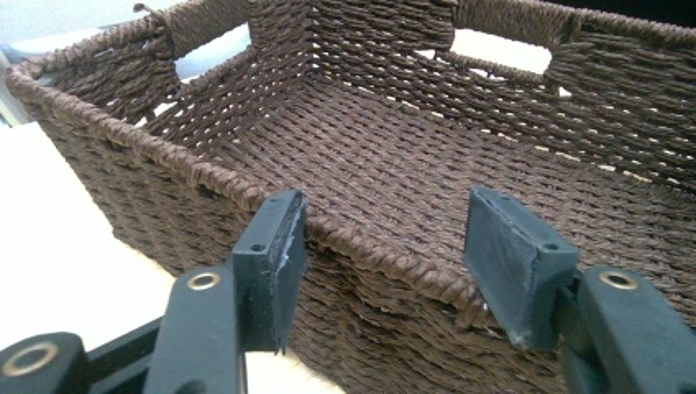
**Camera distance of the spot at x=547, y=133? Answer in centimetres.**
30.7

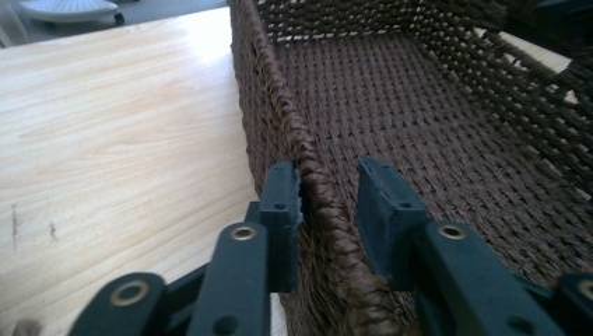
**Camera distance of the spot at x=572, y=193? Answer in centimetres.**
26.2

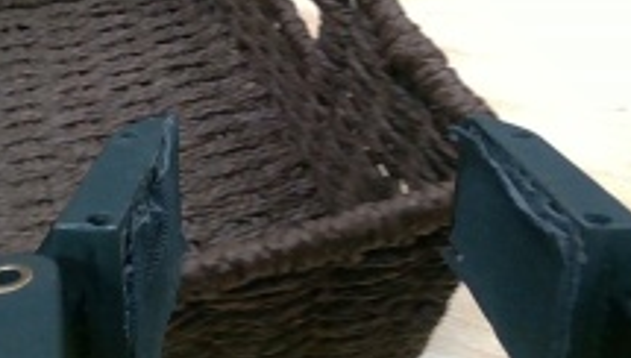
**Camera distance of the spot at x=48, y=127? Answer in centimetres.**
28.1

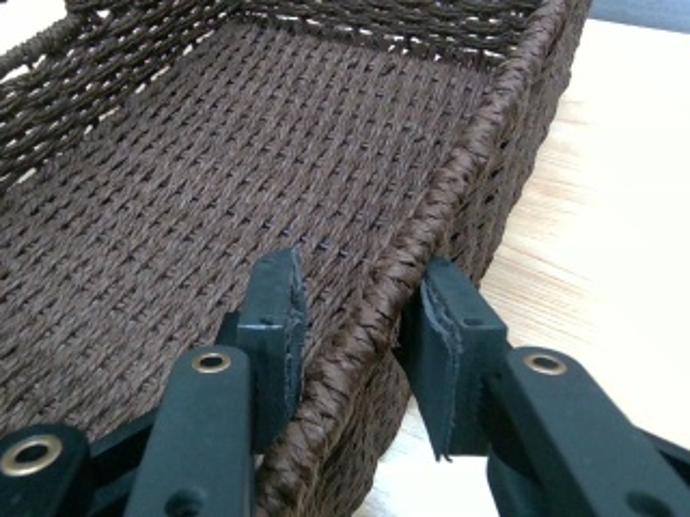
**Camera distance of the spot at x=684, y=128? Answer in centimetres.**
29.5

